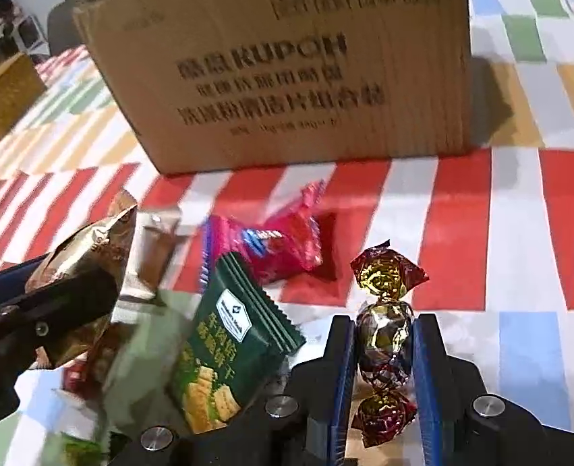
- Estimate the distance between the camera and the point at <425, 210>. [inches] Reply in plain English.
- The depth is 8.7 in.
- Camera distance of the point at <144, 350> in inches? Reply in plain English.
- Its depth is about 8.8 in.
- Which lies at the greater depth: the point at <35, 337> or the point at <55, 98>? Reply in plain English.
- The point at <55, 98> sits farther back.
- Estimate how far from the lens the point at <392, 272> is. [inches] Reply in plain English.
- It's 5.0 in away.
